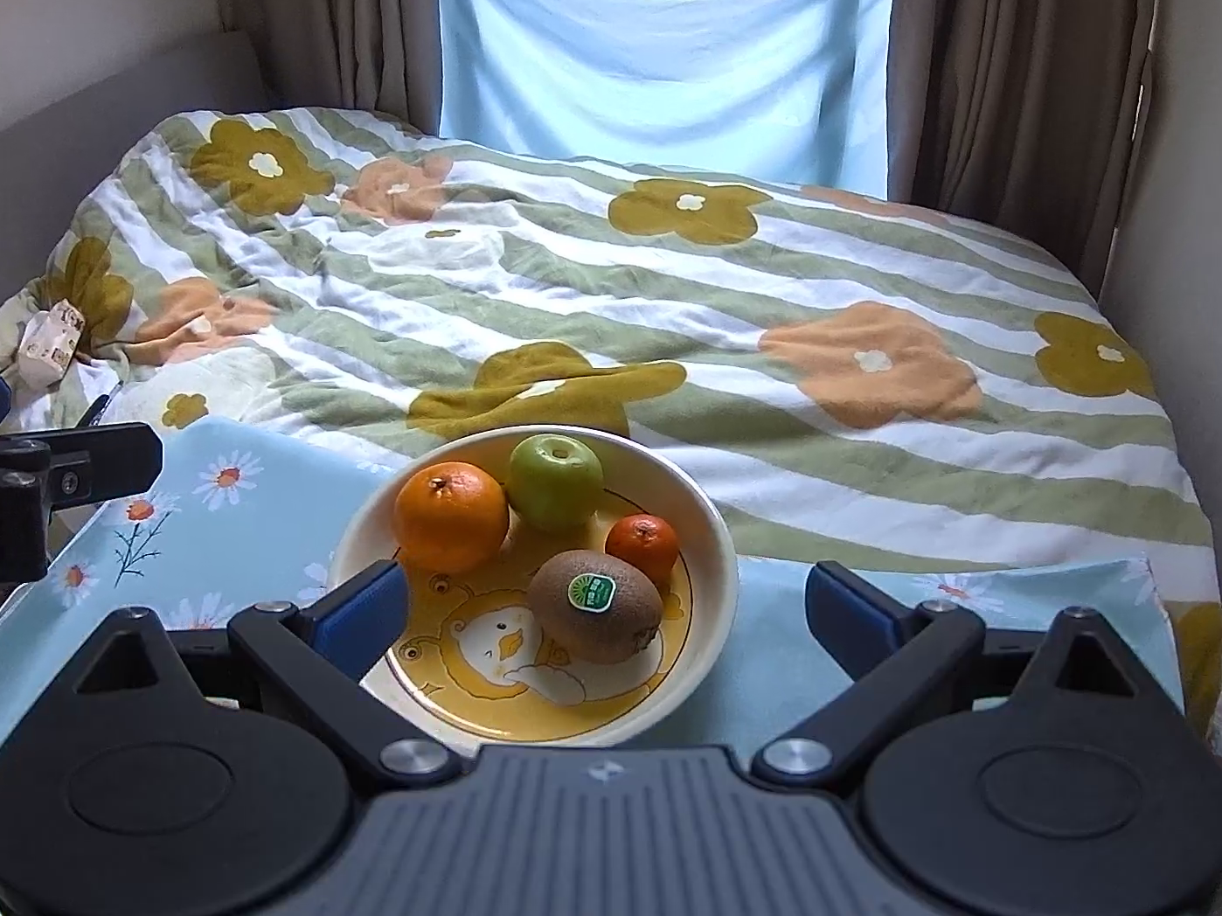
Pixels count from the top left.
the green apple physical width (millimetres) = 49
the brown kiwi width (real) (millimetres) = 61
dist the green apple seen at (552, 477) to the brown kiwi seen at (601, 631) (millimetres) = 86
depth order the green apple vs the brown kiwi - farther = green apple
